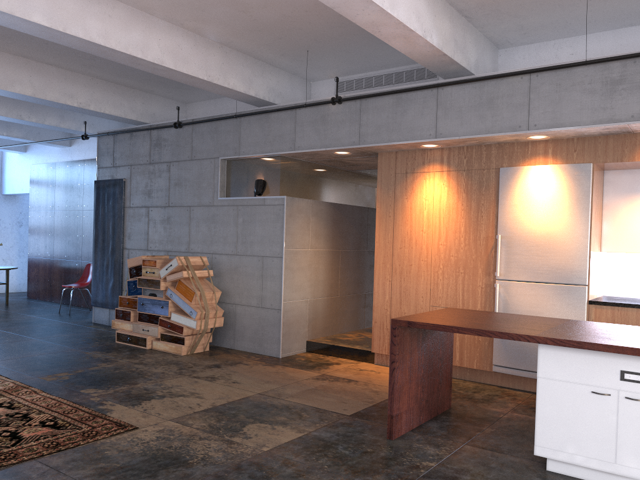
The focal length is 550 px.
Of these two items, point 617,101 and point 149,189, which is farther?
point 149,189

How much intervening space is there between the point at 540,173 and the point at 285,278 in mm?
3433

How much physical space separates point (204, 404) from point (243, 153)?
12.5 feet

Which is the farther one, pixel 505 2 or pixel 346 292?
pixel 346 292

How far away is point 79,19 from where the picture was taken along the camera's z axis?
5.38 metres

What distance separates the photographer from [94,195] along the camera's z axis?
9.73m

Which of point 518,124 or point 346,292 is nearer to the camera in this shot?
point 518,124

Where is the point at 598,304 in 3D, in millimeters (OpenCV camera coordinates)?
(2574, 525, 5589)

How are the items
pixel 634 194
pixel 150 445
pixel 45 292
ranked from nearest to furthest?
pixel 150 445, pixel 634 194, pixel 45 292

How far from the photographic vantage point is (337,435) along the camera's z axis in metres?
4.46

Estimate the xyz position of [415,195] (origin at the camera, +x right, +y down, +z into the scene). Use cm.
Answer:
(88, -69, 676)

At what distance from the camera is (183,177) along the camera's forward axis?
333 inches

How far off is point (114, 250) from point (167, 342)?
8.88ft

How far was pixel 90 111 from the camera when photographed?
8.59 m

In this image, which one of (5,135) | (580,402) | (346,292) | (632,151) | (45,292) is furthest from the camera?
(45,292)

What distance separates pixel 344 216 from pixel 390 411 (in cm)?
446

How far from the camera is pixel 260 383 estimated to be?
600 cm

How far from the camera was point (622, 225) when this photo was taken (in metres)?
5.97

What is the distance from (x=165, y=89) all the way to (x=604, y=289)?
7.19 meters

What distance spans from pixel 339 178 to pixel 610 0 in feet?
14.5

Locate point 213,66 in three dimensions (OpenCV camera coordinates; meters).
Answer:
(-1.60, -2.28, 6.79)

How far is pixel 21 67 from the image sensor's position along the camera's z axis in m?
7.64

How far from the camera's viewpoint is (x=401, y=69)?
24.6ft
